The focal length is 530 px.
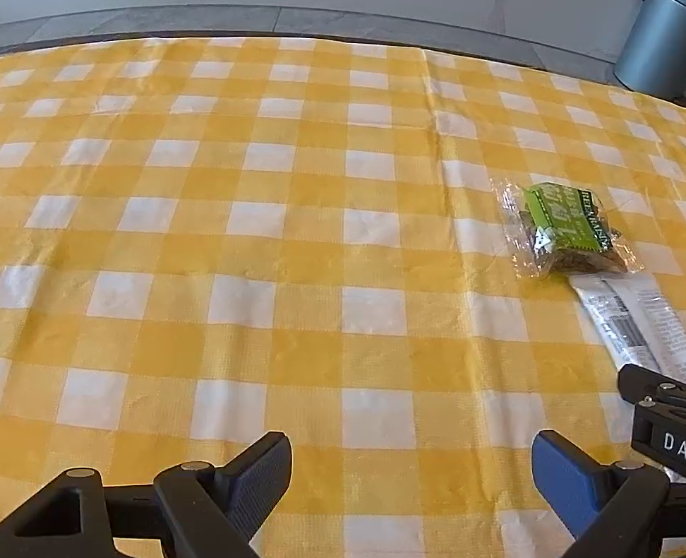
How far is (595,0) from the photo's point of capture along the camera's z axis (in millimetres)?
1301

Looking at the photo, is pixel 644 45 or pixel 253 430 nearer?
pixel 253 430

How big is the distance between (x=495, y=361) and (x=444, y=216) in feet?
0.312

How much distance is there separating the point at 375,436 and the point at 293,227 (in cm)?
12.1

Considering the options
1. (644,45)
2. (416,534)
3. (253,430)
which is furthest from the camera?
(644,45)

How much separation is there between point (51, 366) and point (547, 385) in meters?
0.228

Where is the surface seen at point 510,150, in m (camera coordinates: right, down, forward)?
(0.114, -0.091, 0.345)

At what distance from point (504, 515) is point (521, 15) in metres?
1.563

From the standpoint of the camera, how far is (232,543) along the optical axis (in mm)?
71

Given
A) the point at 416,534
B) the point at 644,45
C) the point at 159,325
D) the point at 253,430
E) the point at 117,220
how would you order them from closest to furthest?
the point at 416,534
the point at 253,430
the point at 159,325
the point at 117,220
the point at 644,45

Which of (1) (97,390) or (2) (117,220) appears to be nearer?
(1) (97,390)

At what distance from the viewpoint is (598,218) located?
27.1 cm

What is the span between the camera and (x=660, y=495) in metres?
0.076

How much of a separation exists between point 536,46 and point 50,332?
1609 millimetres

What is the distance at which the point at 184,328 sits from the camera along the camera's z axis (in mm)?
229

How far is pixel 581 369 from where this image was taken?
233 mm

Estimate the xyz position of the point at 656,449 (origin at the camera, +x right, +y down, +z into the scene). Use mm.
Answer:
(111, 61, 157)

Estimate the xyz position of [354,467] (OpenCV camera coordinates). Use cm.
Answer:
(0.3, 7.3, 19.5)

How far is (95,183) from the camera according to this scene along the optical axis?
0.938 feet

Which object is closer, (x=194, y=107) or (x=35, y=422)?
(x=35, y=422)

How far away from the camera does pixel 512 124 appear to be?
14.44 inches

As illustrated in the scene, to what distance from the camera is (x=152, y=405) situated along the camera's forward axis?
0.669 ft

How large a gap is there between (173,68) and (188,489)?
0.366m
